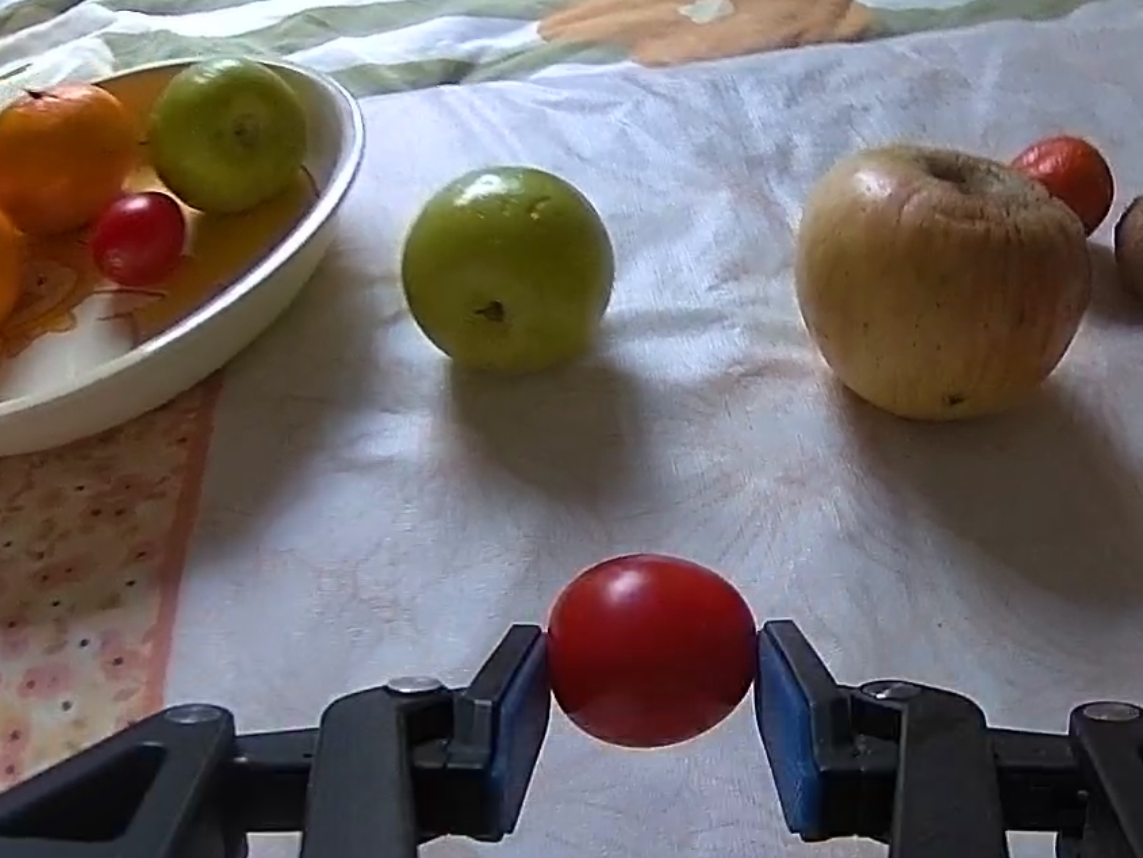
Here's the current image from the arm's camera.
Which side should I shove the bowl near <100, 380> from, right or left, so it slides out of the frame across the more distant side edge?
left
If a background remover erased everything farther away than the nearer of the green apple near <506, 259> and the small red tomato near <648, 638>, would the green apple be erased?
yes
